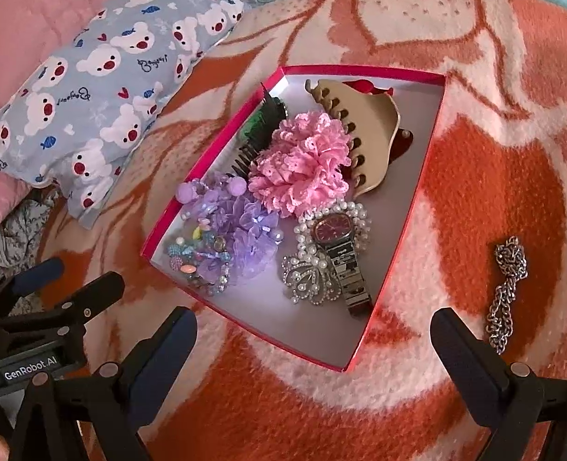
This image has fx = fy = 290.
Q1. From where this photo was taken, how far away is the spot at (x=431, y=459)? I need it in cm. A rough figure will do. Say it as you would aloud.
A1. Twelve centimetres.

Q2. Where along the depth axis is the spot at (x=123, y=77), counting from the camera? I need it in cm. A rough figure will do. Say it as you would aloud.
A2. Thirty-five centimetres.

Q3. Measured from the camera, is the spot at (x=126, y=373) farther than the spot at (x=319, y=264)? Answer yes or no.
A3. No.

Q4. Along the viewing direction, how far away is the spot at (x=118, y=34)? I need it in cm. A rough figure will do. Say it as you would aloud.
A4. Thirty-four centimetres.

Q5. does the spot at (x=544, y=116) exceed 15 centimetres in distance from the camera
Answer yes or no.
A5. Yes.

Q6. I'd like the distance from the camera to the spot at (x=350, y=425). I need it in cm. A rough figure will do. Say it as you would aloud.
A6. Fifteen centimetres.

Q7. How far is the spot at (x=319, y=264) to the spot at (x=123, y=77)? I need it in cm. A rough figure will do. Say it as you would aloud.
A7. Forty-two centimetres.

